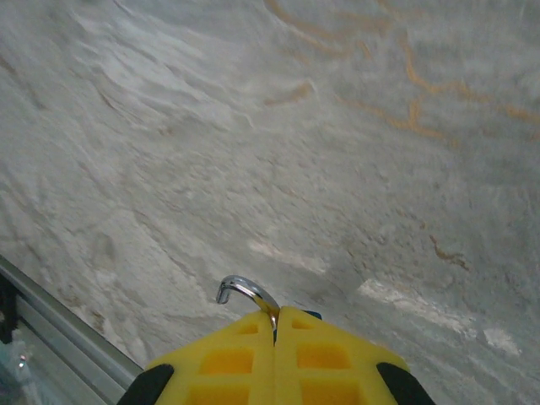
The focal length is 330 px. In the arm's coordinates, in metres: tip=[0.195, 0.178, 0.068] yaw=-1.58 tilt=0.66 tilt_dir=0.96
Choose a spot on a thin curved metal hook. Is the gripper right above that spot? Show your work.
Thin curved metal hook: pixel (245, 289)
Going straight down, the gripper lands at: (345, 274)
Gap right in the image ~ -0.009 m
Gap up in the image ~ 0.010 m (measured in the arm's xy plane; from this camera angle, the point appears below the landing spot)
Image right, in the arm's axes = (cos(yaw), sin(yaw)) = (cos(-1.58), sin(-1.58)) = (-0.009, -1.000)
Image up, in the arm's axes = (-sin(yaw), cos(yaw)) = (1.000, -0.009)
Move = gap right * image right + gap up * image up = -0.009 * (-0.009, -1.000) + 0.010 * (1.000, -0.009) = (0.010, 0.009) m
New position = tip + move = (0.195, 0.178) + (0.010, 0.009) = (0.205, 0.187) m
Distance to move = sqrt(0.010**2 + 0.009**2) = 0.013 m
Lined up (within 0.02 m)? 0.013 < 0.02, so yes
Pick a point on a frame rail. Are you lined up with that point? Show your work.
Frame rail: pixel (59, 338)
Going straight down, the gripper lands at: (345, 274)
Gap right in the image ~ -0.272 m
Gap up in the image ~ -0.109 m
Image right, in the arm's axes = (cos(yaw), sin(yaw)) = (cos(-1.58), sin(-1.58)) = (-0.009, -1.000)
Image up, in the arm's axes = (-sin(yaw), cos(yaw)) = (1.000, -0.009)
Move = gap right * image right + gap up * image up = -0.272 * (-0.009, -1.000) + (-0.109) * (1.000, -0.009) = (-0.107, 0.273) m
New position = tip + move = (0.195, 0.178) + (-0.107, 0.273) = (0.088, 0.451) m
Distance to move = sqrt((-0.107)**2 + 0.273**2) = 0.293 m
Lined up (within 0.02 m)? 0.293 >= 0.02, so no
